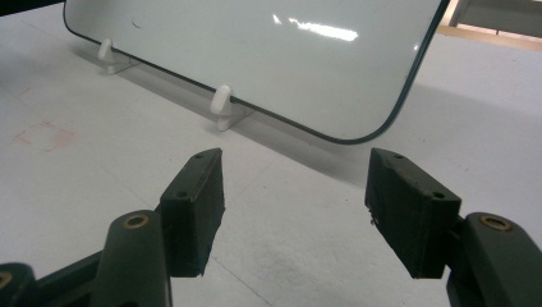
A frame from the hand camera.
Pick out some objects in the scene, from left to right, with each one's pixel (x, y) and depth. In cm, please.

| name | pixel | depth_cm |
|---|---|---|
| white plastic hook | [116, 63] | 29.9 |
| white plastic hook | [228, 113] | 21.8 |
| glass panel | [339, 72] | 17.7 |

